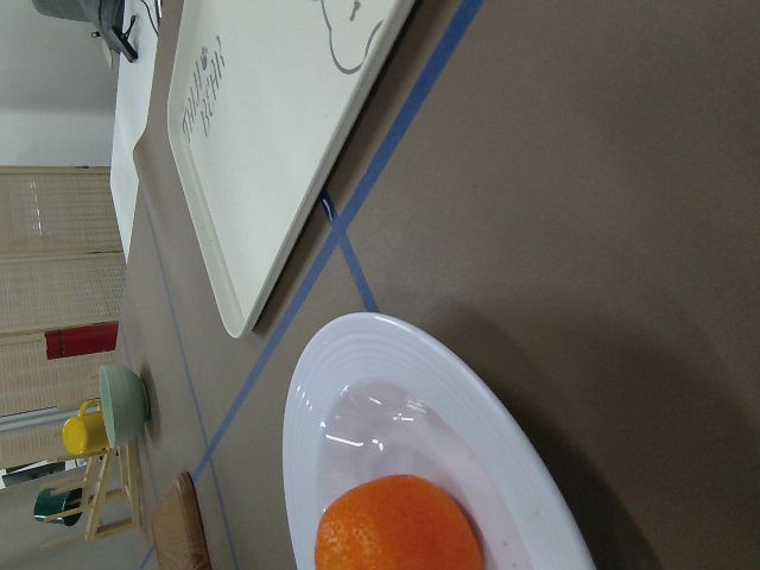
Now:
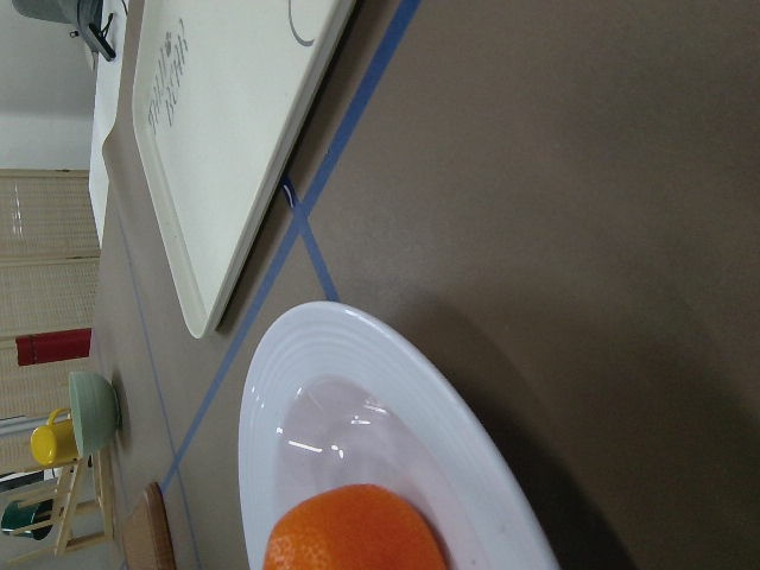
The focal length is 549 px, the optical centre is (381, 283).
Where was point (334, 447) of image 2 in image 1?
[374, 441]
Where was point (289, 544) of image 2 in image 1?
[341, 527]
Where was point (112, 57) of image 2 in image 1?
[134, 58]
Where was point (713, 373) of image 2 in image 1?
[718, 383]
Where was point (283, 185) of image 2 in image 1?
[322, 200]
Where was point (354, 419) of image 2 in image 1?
[395, 416]
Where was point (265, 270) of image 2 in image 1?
[303, 276]
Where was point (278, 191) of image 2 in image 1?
[317, 205]
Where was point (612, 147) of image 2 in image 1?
[632, 186]
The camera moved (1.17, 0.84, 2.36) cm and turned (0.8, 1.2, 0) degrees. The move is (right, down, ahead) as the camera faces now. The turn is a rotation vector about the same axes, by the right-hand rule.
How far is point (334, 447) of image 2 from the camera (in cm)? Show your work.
Match in image 1: (374, 441)
Lens distortion: small
Without the rotation = (374, 441) rotated by (-0.8, -1.2, 0) degrees = (362, 449)
Shift in x = 362 − 334 = 28 px
Pixels from centre = 362 − 381 = -19 px
Depth = (focal length × move right − pixels from centre × move ahead) / shift = (549 × 1.17 − (-19) × 2.36) / 28 = (642.33 − (-44.84)) / 28 = 687.17 / 28 = 24.5 cm
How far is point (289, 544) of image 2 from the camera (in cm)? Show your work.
Match in image 1: (341, 527)
Lens distortion: small
Without the rotation = (341, 527) rotated by (-0.8, -1.2, 0) degrees = (329, 537)
Shift in x = 329 − 289 = 40 px
Pixels from centre = 329 − 381 = -52 px
Depth = (focal length × move right − pixels from centre × move ahead) / shift = (549 × 1.17 − (-52) × 2.36) / 40 = (642.33 − (-122.72)) / 40 = 765.05 / 40 = 19.1 cm
